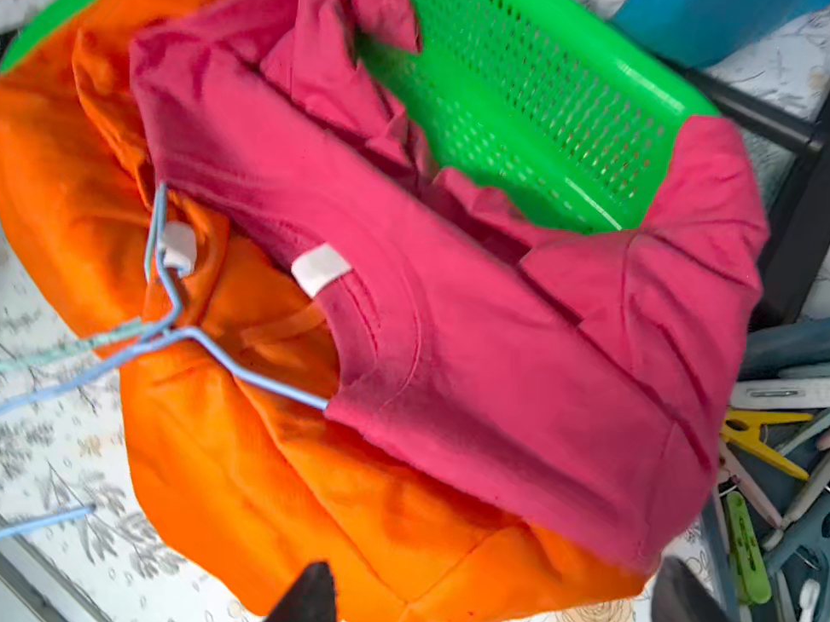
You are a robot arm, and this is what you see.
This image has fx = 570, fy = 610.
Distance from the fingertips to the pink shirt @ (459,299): 17.0 cm.
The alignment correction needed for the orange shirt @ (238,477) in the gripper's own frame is 9.8 cm to the left and 7.9 cm down.
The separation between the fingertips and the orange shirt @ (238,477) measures 16.1 cm.
